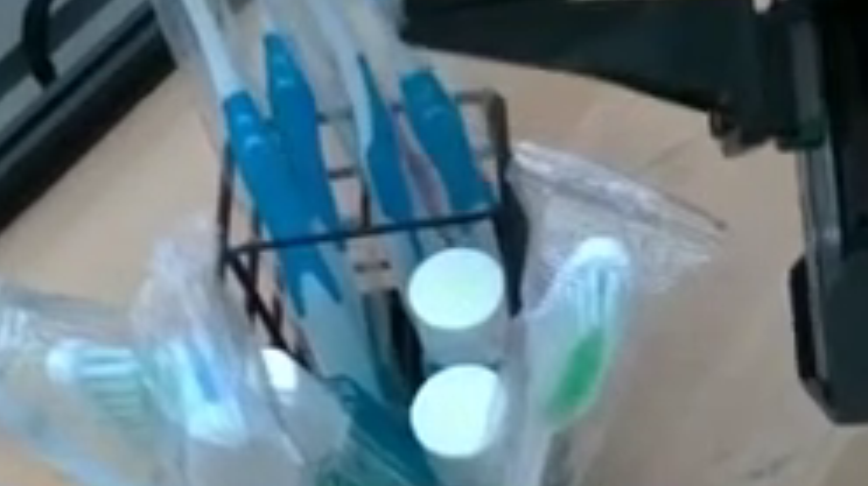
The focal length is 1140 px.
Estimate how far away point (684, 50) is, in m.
0.219
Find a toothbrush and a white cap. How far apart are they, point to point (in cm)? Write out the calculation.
Toothbrush: pixel (323, 288), depth ≈ 27.6 cm
White cap: pixel (456, 288), depth ≈ 25.8 cm
Difference across the image ≈ 3.3 cm
Depth difference = 27.6 - 25.8 = 1.8 cm
Distance = √(difference across the image² + depth difference²) = √(3.3² + 1.8²) = 3.8 cm
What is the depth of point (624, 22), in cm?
22.2
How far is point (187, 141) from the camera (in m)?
0.437
